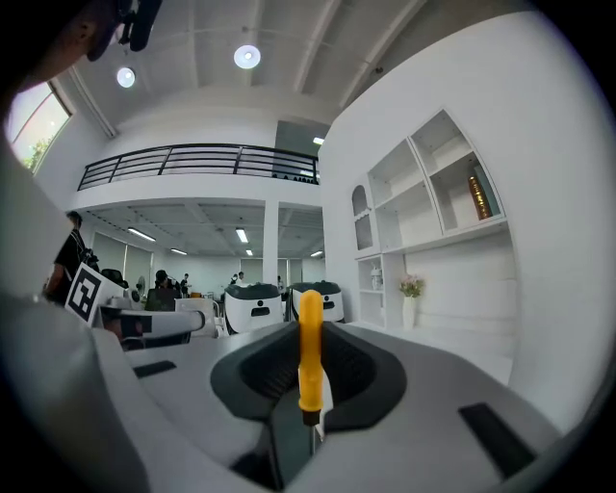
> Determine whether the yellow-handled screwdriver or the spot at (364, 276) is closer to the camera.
yellow-handled screwdriver
